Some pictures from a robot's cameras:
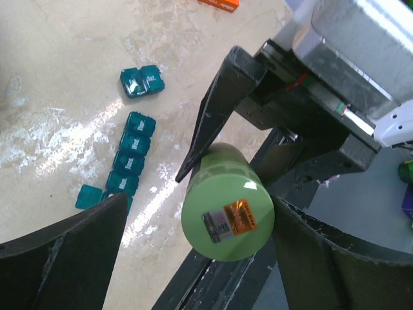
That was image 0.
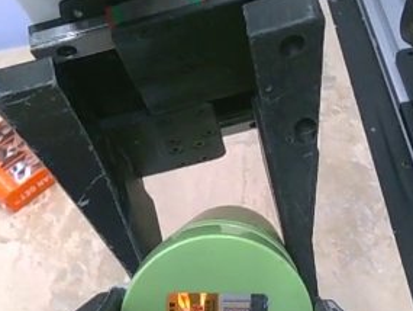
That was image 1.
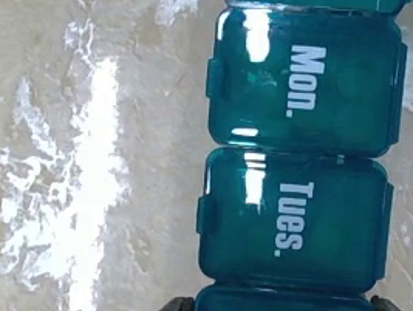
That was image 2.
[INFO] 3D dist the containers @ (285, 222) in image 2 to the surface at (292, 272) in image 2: 1.1 centimetres
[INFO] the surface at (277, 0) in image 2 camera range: 12.2 centimetres
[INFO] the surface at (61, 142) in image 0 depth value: 32.5 centimetres
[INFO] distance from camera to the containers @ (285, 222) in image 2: 12.1 centimetres
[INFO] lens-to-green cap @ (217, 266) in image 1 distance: 13.7 centimetres
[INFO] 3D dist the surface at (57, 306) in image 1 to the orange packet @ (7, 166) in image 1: 16.1 centimetres
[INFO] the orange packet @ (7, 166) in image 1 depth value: 56.5 centimetres
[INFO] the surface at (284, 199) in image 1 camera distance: 19.6 centimetres
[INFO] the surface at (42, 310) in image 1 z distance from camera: 47.3 centimetres
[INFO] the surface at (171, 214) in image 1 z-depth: 51.8 centimetres
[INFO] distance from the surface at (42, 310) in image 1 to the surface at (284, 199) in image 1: 34.2 centimetres
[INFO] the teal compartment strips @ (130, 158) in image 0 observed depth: 34.2 centimetres
